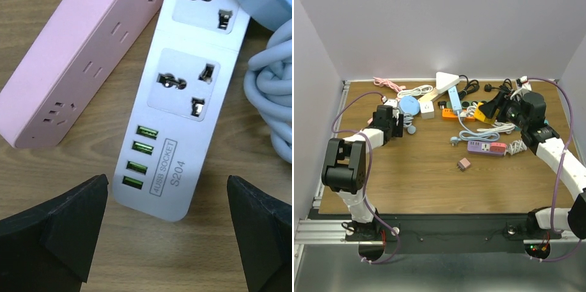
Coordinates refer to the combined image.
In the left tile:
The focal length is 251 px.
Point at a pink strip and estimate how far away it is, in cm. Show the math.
Pixel: (77, 66)
Edges: (38, 34), (103, 82)
Span in the image = √((103 - 38)² + (82 - 34)²) = 81 px
Actual span ≈ 4.7 cm
Depth = focal length × actual span / span in the image = 251 × 4.7 / 81 = 14.6 cm
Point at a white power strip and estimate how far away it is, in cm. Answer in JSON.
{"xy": [181, 103], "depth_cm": 14.0}
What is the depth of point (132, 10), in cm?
14.5
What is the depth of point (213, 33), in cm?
13.5
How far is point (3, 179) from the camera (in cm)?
19.5
